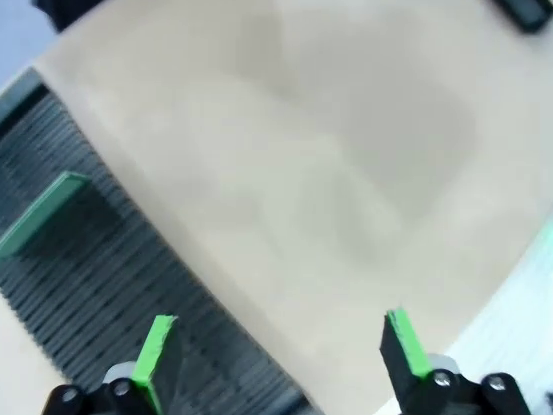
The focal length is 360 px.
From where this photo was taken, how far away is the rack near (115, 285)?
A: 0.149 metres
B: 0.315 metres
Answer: B
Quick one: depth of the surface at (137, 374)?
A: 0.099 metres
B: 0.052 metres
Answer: A
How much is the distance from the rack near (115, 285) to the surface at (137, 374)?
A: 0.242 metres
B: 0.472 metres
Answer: A
